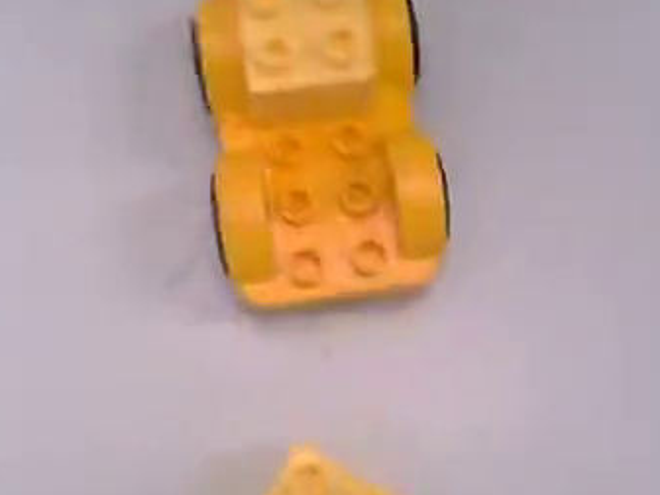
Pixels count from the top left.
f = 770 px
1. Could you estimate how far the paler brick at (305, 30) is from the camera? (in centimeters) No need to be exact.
20 cm
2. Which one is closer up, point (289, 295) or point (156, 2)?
Point (289, 295)
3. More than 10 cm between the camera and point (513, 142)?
Yes
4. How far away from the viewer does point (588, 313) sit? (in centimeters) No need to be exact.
21 cm
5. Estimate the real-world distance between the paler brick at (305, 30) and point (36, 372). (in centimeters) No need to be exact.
12 cm
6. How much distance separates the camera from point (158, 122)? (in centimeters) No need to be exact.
23 cm
